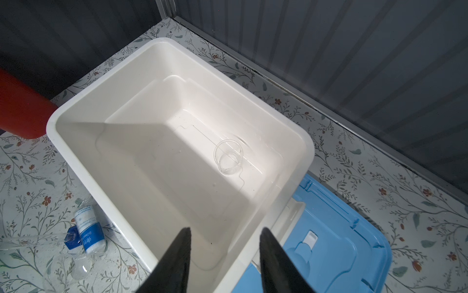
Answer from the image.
<question>If the image were rotated a full 360 degrees, which side would the bottle at (88, 226) be on, right or left?</question>
<answer>left</answer>
<question>To move the bottle at (88, 226) toward the frame edge it is already nearest, should the wrist yaw left or right?</question>
<answer>right</answer>
